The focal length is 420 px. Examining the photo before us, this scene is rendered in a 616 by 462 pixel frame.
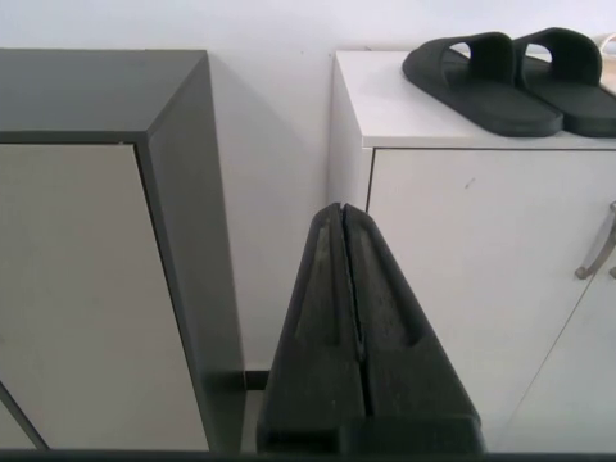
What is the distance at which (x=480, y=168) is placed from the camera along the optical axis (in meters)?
0.335

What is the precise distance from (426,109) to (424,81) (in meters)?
0.053

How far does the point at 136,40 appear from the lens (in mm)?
522

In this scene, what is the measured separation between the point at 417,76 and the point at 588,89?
0.493ft

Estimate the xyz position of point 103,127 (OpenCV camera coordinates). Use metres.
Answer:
(-0.154, -0.077, 0.314)

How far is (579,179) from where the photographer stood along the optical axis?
345 mm

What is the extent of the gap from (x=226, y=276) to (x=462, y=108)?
45.8 cm

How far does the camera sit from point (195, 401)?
1.741ft

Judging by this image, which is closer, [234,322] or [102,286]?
[102,286]

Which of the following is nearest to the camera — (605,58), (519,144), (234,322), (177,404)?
(519,144)

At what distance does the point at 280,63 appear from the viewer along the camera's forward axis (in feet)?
1.795

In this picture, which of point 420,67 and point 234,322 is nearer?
point 420,67

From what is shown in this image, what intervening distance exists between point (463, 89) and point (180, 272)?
1.022ft

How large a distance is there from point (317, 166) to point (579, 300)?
0.375 m

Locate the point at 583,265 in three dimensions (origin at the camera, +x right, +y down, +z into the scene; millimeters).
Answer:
(265, 33, 405)

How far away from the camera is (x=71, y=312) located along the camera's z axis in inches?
16.72

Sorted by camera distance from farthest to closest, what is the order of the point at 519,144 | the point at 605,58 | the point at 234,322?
the point at 234,322 → the point at 605,58 → the point at 519,144

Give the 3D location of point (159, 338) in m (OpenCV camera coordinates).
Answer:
(-0.161, 0.115, 0.450)

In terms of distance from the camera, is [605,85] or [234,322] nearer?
[605,85]

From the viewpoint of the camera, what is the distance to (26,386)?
510mm

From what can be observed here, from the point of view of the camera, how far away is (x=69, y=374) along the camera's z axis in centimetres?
49.3

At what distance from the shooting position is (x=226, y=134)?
60.2cm

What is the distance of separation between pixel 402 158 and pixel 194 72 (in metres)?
0.263
